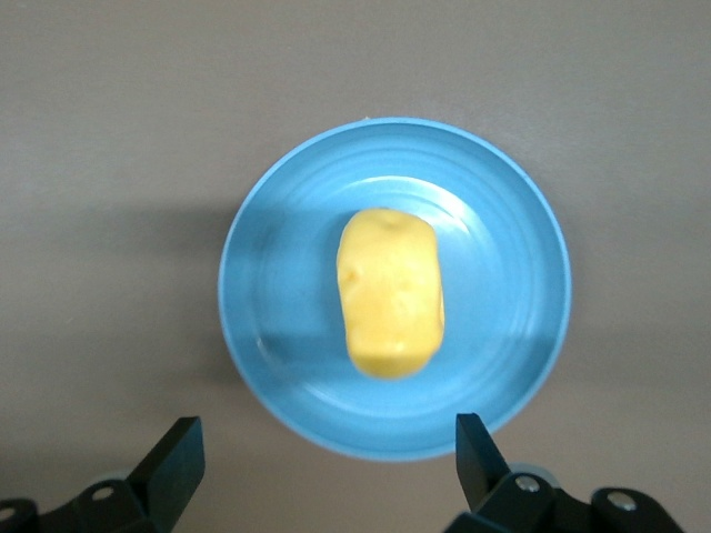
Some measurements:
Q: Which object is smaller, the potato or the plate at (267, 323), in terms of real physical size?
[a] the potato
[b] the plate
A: [a]
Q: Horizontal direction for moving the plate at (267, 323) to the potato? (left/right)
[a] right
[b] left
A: [a]
